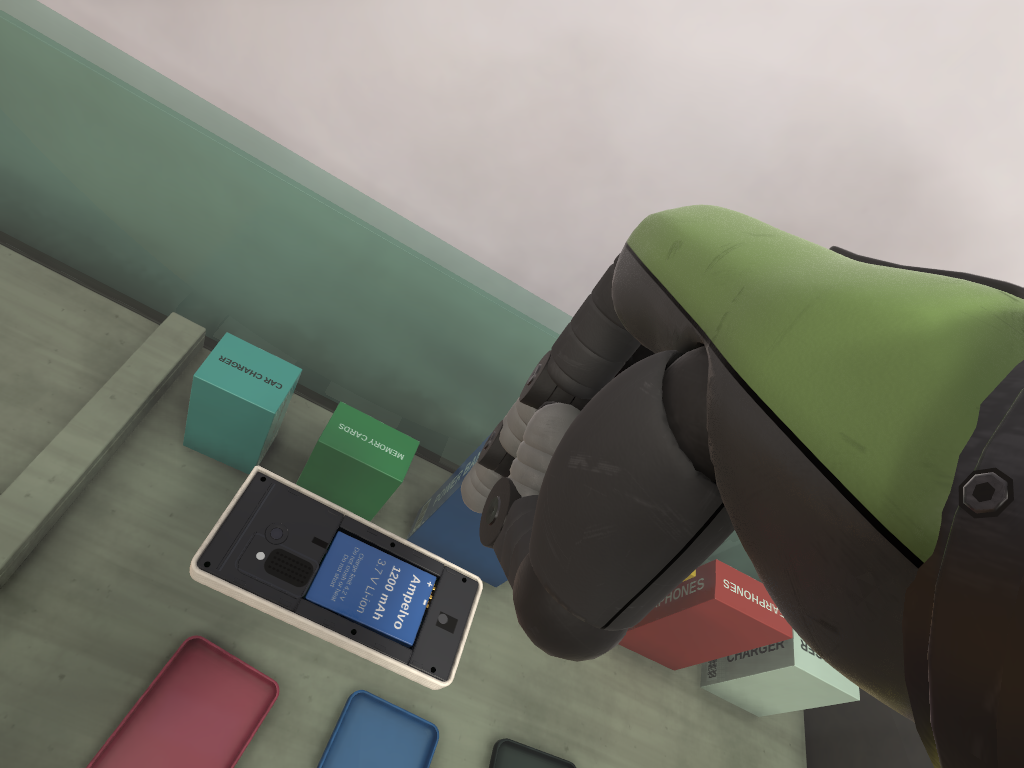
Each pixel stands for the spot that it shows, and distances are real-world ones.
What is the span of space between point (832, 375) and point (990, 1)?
1.171 feet

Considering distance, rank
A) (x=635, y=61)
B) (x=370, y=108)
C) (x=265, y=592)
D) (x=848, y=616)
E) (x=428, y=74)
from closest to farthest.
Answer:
(x=848, y=616), (x=265, y=592), (x=635, y=61), (x=428, y=74), (x=370, y=108)

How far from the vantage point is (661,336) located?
0.11 meters

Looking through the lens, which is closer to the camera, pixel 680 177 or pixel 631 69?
pixel 631 69

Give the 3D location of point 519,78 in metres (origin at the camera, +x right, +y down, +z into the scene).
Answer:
(0.005, -0.187, 0.381)

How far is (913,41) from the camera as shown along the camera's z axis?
319 millimetres

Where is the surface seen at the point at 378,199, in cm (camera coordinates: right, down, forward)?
(-10.1, -14.0, 47.2)

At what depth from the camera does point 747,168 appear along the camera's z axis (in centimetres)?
38.7

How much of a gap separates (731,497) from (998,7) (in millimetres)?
363

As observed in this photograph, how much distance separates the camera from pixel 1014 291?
6.8 cm

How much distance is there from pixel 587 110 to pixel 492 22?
75 millimetres

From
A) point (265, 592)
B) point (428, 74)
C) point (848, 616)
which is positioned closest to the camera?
point (848, 616)

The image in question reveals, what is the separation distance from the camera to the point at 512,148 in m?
0.42

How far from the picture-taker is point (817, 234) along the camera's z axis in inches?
16.01

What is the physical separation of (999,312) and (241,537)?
267 millimetres

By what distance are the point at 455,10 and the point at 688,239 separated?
0.32 meters

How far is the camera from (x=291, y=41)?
0.40 m

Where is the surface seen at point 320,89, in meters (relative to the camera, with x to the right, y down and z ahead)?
(-0.129, -0.198, 0.419)

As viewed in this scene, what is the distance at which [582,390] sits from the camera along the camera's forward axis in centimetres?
15.3

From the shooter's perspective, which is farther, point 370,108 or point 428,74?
point 370,108

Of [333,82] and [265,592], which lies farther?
[333,82]

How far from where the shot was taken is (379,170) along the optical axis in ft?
1.49

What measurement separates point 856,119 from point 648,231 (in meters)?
0.30
